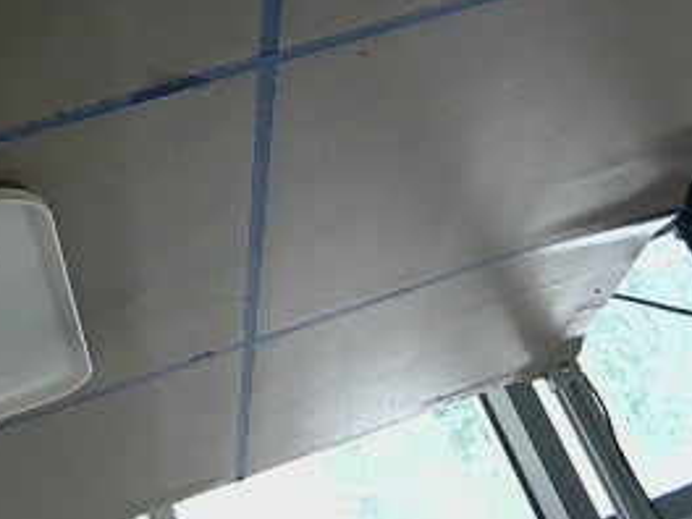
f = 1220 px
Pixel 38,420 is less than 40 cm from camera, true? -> no
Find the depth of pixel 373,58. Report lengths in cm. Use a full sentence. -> Pixel 373,58 has a depth from the camera of 66.8 cm.
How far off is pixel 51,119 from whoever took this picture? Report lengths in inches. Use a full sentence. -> Pixel 51,119 sits 23.5 in from the camera.
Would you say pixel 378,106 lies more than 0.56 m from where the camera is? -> yes
